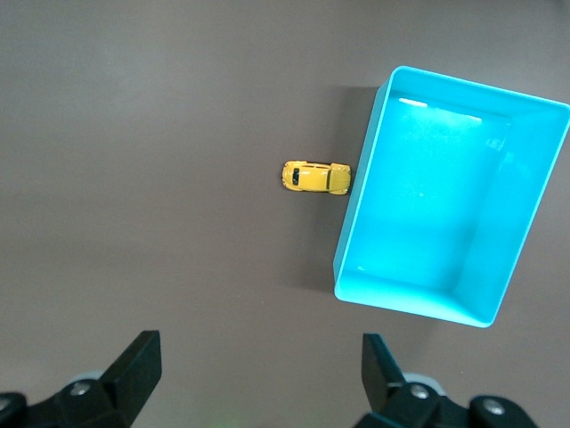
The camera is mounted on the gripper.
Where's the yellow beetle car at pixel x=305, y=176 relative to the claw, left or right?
Right
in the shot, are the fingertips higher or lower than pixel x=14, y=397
Higher
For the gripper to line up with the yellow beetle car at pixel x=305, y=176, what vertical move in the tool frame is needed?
77 millimeters up
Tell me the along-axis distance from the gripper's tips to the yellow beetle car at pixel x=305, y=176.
371 millimeters
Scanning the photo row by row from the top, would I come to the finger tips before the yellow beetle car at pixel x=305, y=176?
No
